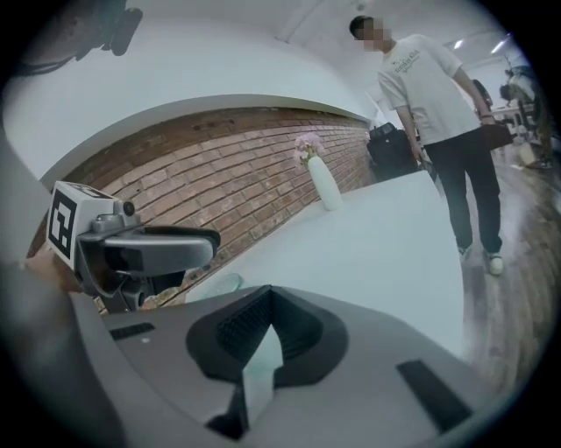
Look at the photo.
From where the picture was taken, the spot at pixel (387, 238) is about seven inches away.
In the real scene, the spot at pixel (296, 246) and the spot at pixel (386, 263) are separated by nine inches, point to point.
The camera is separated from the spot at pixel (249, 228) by twenty-three inches.
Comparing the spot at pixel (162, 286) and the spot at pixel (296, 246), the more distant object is the spot at pixel (296, 246).
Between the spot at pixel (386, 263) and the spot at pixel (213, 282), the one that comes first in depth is the spot at pixel (386, 263).
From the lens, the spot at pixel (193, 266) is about four inches away.
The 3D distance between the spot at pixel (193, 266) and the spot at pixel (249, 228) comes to nineteen inches.
